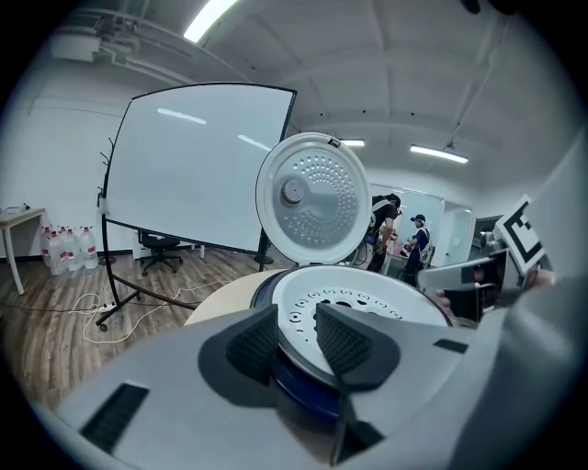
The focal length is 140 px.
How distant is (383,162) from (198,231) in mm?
4276

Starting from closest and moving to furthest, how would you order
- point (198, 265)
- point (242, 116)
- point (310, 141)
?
point (310, 141) < point (242, 116) < point (198, 265)

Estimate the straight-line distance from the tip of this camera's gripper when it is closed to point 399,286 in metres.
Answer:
0.164

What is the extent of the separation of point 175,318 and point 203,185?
47.26 inches

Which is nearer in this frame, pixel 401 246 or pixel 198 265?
pixel 198 265

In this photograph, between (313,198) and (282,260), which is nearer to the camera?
(313,198)

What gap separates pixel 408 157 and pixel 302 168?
432.7 cm

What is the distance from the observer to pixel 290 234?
25.2cm

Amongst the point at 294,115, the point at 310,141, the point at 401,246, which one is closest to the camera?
the point at 310,141

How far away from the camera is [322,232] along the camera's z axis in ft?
0.908

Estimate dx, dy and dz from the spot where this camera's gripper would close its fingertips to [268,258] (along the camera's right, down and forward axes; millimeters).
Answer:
(-533, 388, 2690)

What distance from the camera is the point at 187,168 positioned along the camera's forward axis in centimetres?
52.6

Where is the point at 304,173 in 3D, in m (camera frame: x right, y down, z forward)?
(0.019, -0.120, 0.243)

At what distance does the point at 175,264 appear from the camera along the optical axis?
168.6 centimetres

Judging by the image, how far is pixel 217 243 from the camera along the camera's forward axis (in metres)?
0.630

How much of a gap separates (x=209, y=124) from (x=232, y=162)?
0.829 ft

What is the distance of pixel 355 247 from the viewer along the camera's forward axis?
297 mm

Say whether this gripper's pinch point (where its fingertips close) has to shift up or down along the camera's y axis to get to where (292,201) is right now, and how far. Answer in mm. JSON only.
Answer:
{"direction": "up", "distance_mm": 116}

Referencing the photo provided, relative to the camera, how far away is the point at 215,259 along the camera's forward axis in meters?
2.250

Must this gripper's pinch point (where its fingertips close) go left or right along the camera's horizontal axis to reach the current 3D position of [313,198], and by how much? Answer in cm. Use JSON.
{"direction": "right", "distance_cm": 2.9}

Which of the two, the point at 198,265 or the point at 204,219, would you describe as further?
the point at 198,265

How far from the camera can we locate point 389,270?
304.9cm

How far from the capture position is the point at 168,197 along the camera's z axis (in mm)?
537

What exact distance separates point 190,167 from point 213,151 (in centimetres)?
13.7

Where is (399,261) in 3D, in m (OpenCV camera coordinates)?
(2.571, 0.592, 2.892)

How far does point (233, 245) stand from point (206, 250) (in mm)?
2396

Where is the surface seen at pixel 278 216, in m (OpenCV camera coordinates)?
(-0.027, -0.037, 0.239)
